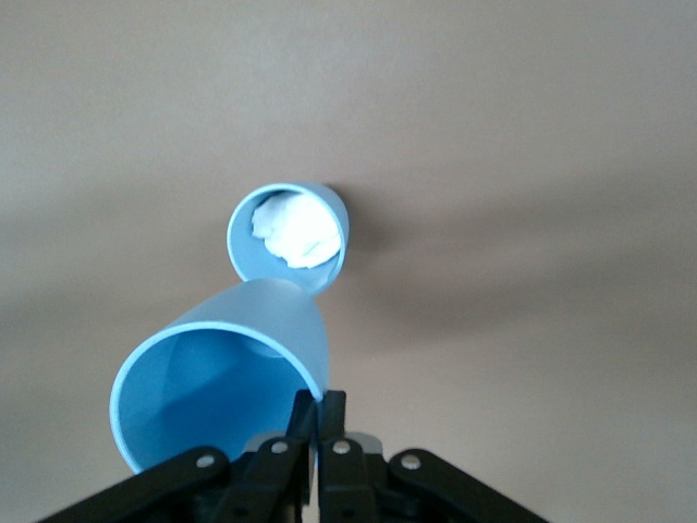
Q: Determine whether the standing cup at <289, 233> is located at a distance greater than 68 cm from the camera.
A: No
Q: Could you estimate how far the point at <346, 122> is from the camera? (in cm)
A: 34.5
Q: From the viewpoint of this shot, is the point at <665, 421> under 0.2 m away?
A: No
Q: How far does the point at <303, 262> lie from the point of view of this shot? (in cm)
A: 34.2
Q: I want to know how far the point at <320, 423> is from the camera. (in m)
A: 0.140
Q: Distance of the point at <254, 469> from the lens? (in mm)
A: 107
